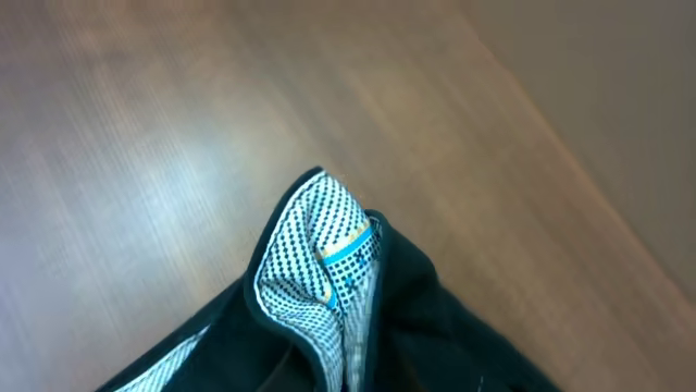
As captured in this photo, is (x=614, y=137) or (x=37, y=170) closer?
(x=37, y=170)

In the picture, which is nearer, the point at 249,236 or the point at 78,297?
the point at 78,297

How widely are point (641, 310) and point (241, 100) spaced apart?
39.3 cm

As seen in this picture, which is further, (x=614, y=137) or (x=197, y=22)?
(x=614, y=137)

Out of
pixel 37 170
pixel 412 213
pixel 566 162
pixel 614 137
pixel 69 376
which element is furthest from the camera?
pixel 566 162

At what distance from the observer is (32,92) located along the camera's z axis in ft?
0.702

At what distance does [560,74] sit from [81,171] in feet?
1.312

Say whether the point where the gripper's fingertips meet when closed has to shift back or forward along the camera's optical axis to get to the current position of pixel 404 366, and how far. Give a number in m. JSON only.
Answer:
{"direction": "back", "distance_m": 0.033}

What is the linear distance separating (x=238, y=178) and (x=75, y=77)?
12.3 centimetres

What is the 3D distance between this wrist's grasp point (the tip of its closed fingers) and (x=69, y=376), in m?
0.156

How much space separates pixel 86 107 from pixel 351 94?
7.62 inches

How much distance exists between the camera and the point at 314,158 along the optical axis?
0.876 ft

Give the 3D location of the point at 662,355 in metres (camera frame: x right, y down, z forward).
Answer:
(0.274, 0.138, 0.305)

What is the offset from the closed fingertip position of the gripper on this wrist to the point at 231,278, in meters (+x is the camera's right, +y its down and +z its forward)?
(-0.069, 0.014, 0.114)

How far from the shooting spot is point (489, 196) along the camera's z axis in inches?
12.39

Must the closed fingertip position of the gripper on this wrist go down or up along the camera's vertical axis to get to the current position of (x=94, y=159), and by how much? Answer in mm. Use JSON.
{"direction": "up", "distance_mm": 56}

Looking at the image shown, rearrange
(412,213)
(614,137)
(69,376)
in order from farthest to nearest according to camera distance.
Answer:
(614,137), (412,213), (69,376)

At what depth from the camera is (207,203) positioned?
22.3 centimetres

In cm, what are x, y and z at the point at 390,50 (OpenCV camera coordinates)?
(4.2, -14.7, 35.5)

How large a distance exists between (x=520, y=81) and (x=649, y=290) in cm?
24.1

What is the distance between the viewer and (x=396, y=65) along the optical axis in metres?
0.347

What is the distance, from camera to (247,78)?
27.7 cm

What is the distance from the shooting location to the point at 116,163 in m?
0.214

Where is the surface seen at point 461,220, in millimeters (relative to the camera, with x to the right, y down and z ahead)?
(93, 19, 291)

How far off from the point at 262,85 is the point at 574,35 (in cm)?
28.2

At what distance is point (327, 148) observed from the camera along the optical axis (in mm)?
275

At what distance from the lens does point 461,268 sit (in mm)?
270
